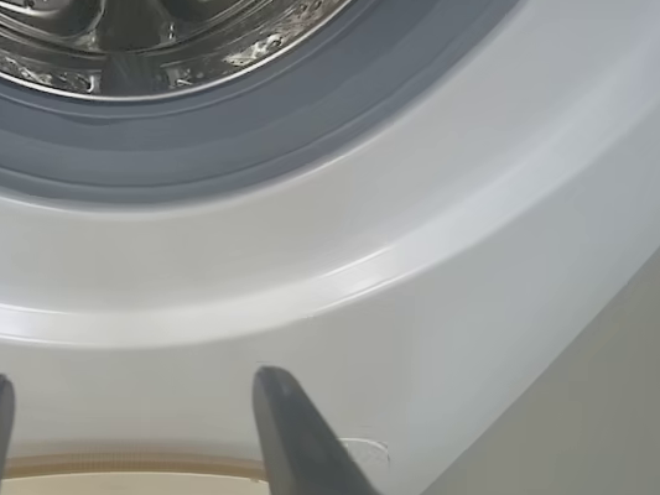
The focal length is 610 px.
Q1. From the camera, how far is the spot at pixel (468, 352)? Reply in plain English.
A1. 400 millimetres, roughly.

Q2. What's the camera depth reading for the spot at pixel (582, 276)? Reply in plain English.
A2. Depth: 379 millimetres.

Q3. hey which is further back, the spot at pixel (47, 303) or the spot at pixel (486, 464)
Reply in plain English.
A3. Looks like the spot at pixel (486, 464).

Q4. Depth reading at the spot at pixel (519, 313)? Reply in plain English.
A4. Depth: 386 millimetres.

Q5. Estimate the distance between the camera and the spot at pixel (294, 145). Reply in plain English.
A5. That's 276 millimetres.

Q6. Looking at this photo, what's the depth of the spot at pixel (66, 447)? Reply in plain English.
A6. Estimated at 350 millimetres.

